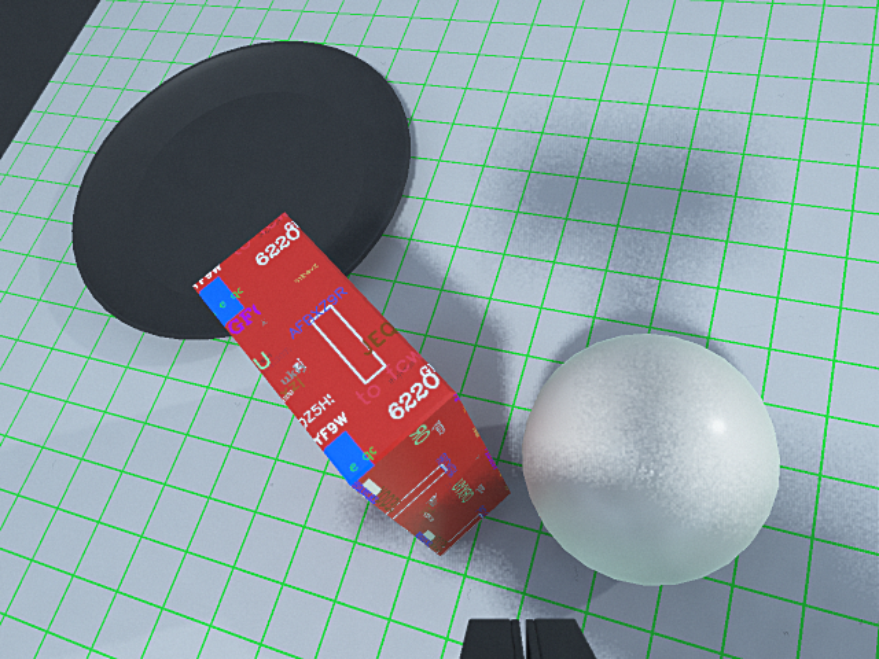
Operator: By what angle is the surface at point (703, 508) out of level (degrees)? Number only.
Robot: 43
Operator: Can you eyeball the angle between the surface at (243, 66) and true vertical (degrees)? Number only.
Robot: 67
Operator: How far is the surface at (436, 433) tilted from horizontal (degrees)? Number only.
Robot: 90
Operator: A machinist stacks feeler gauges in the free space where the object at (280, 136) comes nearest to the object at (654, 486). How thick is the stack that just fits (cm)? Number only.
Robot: 9.4
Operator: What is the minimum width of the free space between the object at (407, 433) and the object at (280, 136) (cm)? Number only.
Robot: 2.8
